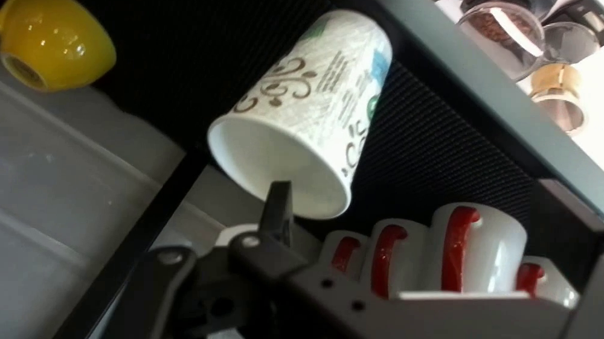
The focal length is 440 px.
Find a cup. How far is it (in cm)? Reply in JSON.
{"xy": [291, 134], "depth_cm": 21.5}
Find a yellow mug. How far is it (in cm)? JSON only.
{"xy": [57, 49], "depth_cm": 39.3}
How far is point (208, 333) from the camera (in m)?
0.114
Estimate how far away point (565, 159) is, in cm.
34.2
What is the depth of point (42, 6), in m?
0.387
